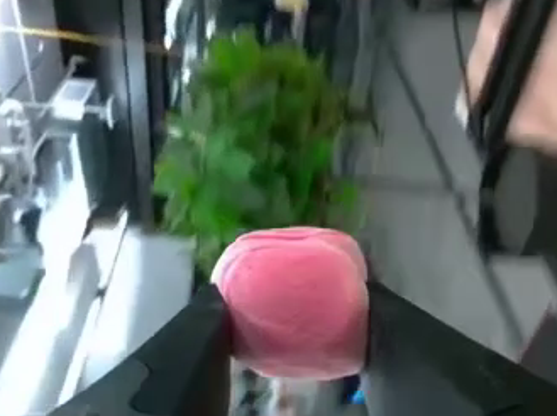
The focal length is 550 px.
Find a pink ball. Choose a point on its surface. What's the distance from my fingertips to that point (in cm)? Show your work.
Where the fingertips would meet: at (291, 309), depth ≈ 11.0 cm
Pink ball: at (290, 273), depth ≈ 9.7 cm
Forward = object depth - fingertip depth = 9.7 - 11.0 = -1.3 cm
Right of the fingertips ≈ -0.1 cm
Down from the fingertips ≈ -0.9 cm
Distance = √(forward² + right² + down²) = √((-1.3)² + (-0.1)² + (-0.9)²) = 1.6 cm
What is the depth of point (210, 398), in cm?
7.4
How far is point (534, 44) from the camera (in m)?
0.69
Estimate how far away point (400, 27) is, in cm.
424.6
